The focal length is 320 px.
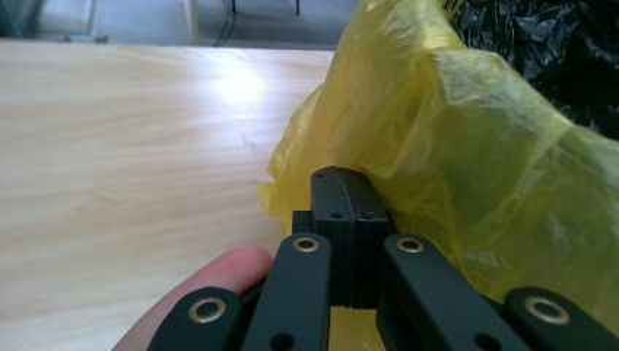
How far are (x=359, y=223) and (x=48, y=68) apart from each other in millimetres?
317

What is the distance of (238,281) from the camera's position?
7.3 centimetres

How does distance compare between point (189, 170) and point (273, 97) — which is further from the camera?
point (273, 97)

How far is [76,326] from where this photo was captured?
5.98 inches

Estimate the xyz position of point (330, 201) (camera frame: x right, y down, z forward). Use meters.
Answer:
(0.006, 0.007, 0.091)

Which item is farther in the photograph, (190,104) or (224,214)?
(190,104)

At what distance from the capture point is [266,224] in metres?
0.214

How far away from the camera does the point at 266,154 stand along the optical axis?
25.7 centimetres

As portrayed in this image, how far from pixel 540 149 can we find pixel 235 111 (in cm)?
24.4

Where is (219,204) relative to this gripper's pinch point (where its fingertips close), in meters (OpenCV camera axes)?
(-0.071, 0.012, 0.102)

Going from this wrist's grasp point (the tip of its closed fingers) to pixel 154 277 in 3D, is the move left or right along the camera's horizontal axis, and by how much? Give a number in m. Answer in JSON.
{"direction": "left", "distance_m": 0.096}

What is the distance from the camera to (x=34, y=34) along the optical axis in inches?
49.46

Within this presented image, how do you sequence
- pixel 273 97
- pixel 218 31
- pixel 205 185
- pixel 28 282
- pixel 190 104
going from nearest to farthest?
pixel 28 282
pixel 205 185
pixel 190 104
pixel 273 97
pixel 218 31

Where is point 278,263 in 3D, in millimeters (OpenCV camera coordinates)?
(-6, 18, 65)

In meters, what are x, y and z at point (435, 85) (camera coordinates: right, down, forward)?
(0.035, -0.025, 0.087)

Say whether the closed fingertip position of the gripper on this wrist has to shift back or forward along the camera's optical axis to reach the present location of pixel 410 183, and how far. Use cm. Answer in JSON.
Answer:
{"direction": "back", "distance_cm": 1.9}

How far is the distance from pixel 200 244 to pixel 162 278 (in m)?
0.028

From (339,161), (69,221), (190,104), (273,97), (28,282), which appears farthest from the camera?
(273,97)

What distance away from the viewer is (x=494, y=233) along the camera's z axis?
84 millimetres

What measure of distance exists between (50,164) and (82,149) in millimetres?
21

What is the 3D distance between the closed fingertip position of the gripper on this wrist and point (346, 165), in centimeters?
1.5

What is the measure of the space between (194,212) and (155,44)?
1.545 m

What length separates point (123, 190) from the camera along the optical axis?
0.206 metres

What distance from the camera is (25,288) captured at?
0.517 feet

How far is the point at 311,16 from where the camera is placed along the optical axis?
2.047 metres

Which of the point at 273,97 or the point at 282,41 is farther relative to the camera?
the point at 282,41

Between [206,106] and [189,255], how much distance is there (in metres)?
0.143
